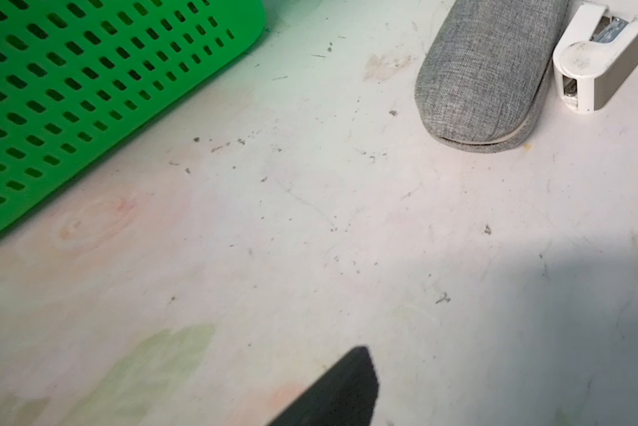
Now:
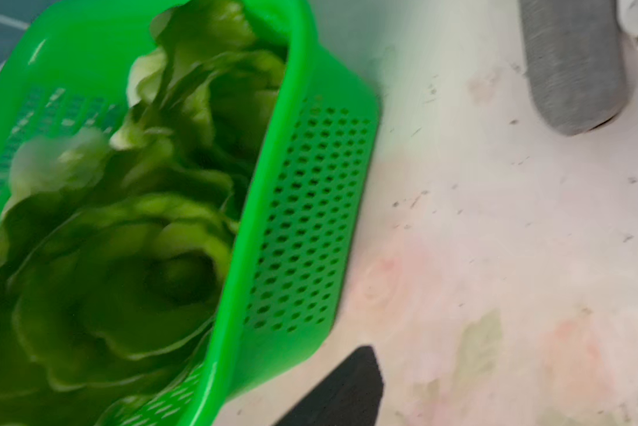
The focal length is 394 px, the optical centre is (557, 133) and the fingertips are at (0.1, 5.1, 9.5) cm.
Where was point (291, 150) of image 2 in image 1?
out of view
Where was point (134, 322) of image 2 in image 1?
out of view
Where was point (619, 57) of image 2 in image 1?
[535, 88]
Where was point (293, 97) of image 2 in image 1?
out of view
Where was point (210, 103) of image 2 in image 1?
out of view
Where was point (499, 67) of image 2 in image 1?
[413, 56]
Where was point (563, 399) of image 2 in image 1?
out of view
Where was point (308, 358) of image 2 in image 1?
out of view
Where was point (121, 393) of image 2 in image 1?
out of view
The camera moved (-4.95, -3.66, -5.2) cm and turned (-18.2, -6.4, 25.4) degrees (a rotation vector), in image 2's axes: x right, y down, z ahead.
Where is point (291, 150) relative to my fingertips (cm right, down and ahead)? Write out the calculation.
Same point in image 1: out of view, so can't triangulate
Depth by eye ≈ 23.0 cm
Right of the camera = (x − centre x) × depth / focal length = (291 − 557) × 23.0 / 394 = -15.5 cm
Down from the camera = (y − centre y) × depth / focal length = (150 − 133) × 23.0 / 394 = 1.0 cm
From the fingertips = (right, down, depth) − fingertips = (-15.5, 1.0, 23.0) − (0.1, 5.1, 9.5) = (-15.6, -4.1, 13.5) cm
Would closing now pinch that exact spot? no
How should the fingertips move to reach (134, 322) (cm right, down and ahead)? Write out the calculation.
Same point in image 1: out of view, so can't triangulate
Depth by eye ≈ 20.4 cm
Right of the camera ≈ -22.0 cm
Down from the camera ≈ 9.1 cm
From the fingertips = (right, down, depth) − fingertips = (-22.0, 9.1, 20.4) − (0.1, 5.1, 9.5) = (-22.1, 4.0, 10.9) cm
Would closing now pinch that exact spot? no
